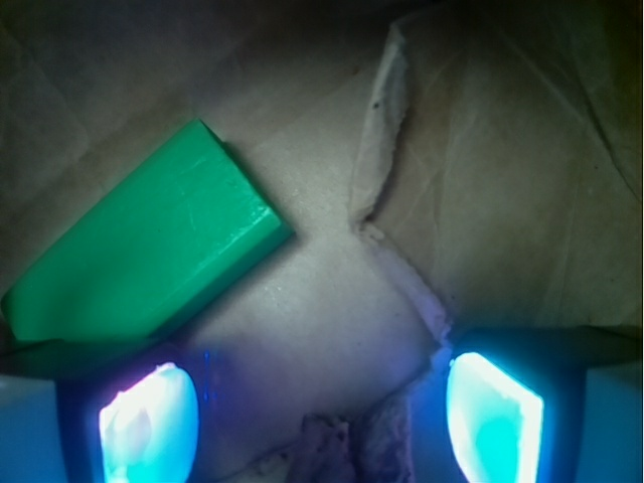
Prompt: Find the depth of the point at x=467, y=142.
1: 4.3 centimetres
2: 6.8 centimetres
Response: 2

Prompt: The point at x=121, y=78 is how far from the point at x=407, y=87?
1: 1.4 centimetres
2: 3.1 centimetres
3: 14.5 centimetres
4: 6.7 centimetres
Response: 4

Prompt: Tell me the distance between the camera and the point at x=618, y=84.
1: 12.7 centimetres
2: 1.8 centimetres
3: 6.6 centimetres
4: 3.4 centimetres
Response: 3

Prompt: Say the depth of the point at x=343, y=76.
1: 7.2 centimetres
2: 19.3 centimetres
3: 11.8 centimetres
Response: 1

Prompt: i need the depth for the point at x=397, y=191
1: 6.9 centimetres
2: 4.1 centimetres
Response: 1

